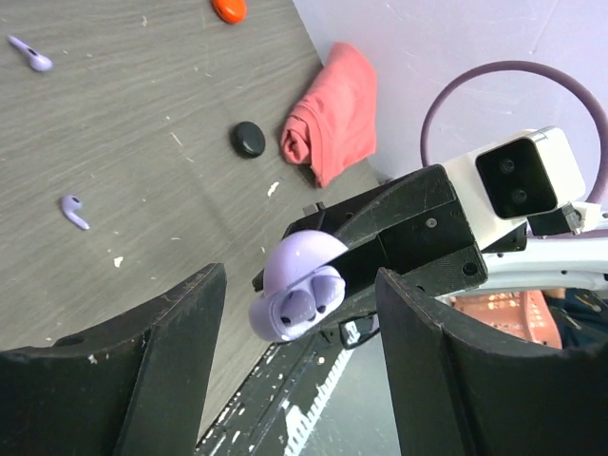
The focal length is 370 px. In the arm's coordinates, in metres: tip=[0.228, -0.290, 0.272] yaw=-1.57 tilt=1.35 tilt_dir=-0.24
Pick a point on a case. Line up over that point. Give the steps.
Case: pixel (286, 275)
Spot straight below the gripper: (298, 271)
Error right in the picture: about -0.003 m
Error up in the picture: about -0.001 m
Picture right, in the arm's axes = (cos(yaw), sin(yaw)) = (cos(-1.57), sin(-1.57)) = (0.001, -1.000)
Picture up, in the arm's axes = (-sin(yaw), cos(yaw)) = (1.000, 0.001)
Move = error right * picture right + error up * picture up = -0.003 * (0.001, -1.000) + (-0.001) * (1.000, 0.001) = (-0.001, 0.003) m
Goal = tip + move = (0.228, -0.290) + (-0.001, 0.003) = (0.227, -0.287) m
Distance to move = sqrt((-0.001)^2 + 0.003^2) = 0.003 m
Lined up to begin with (within 0.02 m)? 0.003 < 0.02, so yes
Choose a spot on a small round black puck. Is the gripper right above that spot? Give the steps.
Small round black puck: pixel (250, 139)
Spot straight below the gripper: (298, 271)
Error right in the picture: about 0.147 m, after correcting for the viewing angle (in raw pixels, the point is left of the landing spot)
Error up in the picture: about 0.242 m
Picture right, in the arm's axes = (cos(yaw), sin(yaw)) = (cos(-1.57), sin(-1.57)) = (0.001, -1.000)
Picture up, in the arm's axes = (-sin(yaw), cos(yaw)) = (1.000, 0.001)
Move = error right * picture right + error up * picture up = 0.147 * (0.001, -1.000) + 0.242 * (1.000, 0.001) = (0.242, -0.147) m
Goal = tip + move = (0.228, -0.290) + (0.242, -0.147) = (0.470, -0.437) m
Distance to move = sqrt(0.242^2 + (-0.147)^2) = 0.283 m
Lined up (within 0.02 m)? 0.283 >= 0.02, so no
